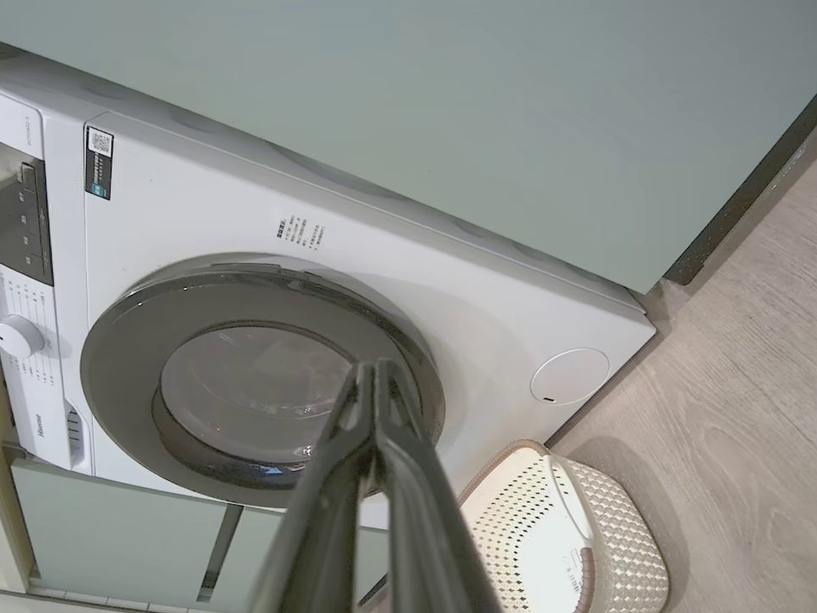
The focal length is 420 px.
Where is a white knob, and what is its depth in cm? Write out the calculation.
Position in the image: (18, 336)
Opposite edges: (7, 316), (29, 356)
Apparent span = sqrt((29 - 7)^2 + (356 - 316)^2) = 46 px
Physical span: about 5.8 cm
Distance from the camera = focal length * physical span / apparent span = 420 * 5.8 / 46 = 53.0 cm
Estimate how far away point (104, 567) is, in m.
0.888
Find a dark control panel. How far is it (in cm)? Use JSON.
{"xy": [10, 209], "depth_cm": 44.1}
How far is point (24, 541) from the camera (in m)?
0.810
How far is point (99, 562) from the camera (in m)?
0.873
